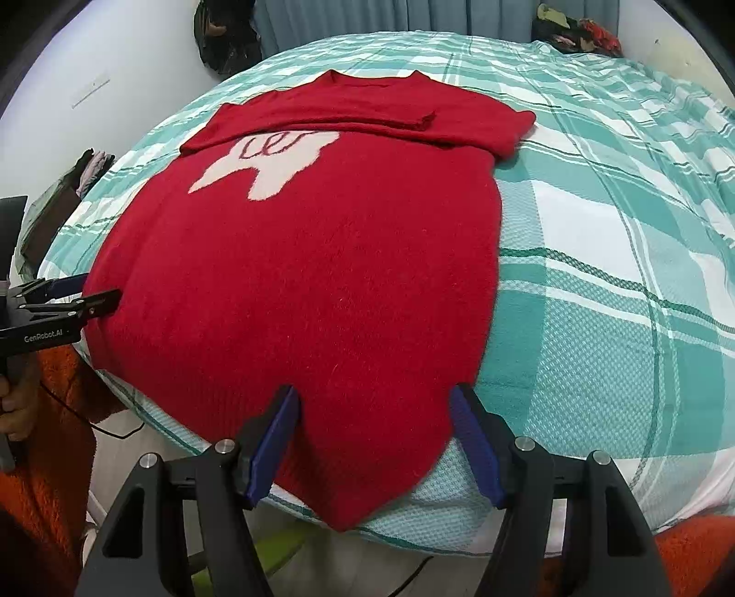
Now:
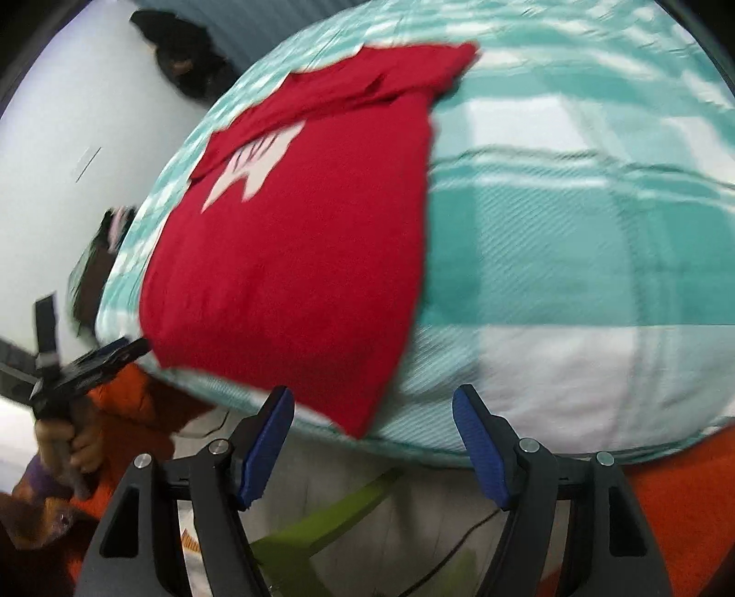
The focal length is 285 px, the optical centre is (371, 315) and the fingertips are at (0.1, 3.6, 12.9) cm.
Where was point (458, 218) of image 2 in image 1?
[525, 332]
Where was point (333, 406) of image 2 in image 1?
[319, 495]
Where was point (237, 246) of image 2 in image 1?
[230, 258]
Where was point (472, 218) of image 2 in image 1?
[539, 336]
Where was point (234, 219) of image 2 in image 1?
[232, 218]
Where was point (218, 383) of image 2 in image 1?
[163, 415]
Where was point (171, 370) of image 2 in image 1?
[105, 373]
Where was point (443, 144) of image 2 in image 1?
[512, 226]
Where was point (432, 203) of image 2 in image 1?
[500, 302]
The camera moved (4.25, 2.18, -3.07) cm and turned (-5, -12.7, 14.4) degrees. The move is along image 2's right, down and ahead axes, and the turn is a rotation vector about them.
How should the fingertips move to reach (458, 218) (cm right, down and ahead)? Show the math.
Match in image 1: (525, 332)
Lens distortion: significant, but it mostly cancels in the depth
With the camera's turn undone = (525, 332) rotated by (5, 12.7, -14.4) degrees = (616, 254)
Parallax in x = 616 − 458 = 158 px
Pixels from centre = 616 − 371 = 245 px
Depth = (focal length × move right − pixels from centre × move ahead) / parallax = (285 × 4.25 − 245 × (-3.07)) / 158 = (1211.25 − (-752.15)) / 158 = 1963.4 / 158 = 12.4 cm
Right of the camera ≈ 4.1 cm
Down from the camera ≈ -4.5 cm
From the fingertips = (right, down, depth) − fingertips = (4.1, -4.5, 12.4) − (0.1, 3.6, 12.9) = (4.0, -8.1, -0.5) cm
Would closing now pinch that exact spot? no
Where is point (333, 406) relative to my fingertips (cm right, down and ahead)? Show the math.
Match in image 1: (319, 495)
Lens distortion: significant, but it mostly cancels in the depth
With the camera's turn undone = (319, 495) rotated by (5, 12.7, -14.4) degrees = (424, 461)
Parallax in x = 424 − 333 = 91 px
Pixels from centre = 424 − 371 = 53 px
Depth = (focal length × move right − pixels from centre × move ahead) / parallax = (285 × 4.25 − 53 × (-3.07)) / 91 = (1211.25 − (-162.71)) / 91 = 1373.96 / 91 = 15.1 cm
Right of the camera ≈ -2.1 cm
Down from the camera ≈ 5.1 cm
From the fingertips = (right, down, depth) − fingertips = (-2.1, 5.1, 15.1) − (0.1, 3.6, 12.9) = (-2.2, 1.5, 2.2) cm
Would closing now pinch that exact spot? no
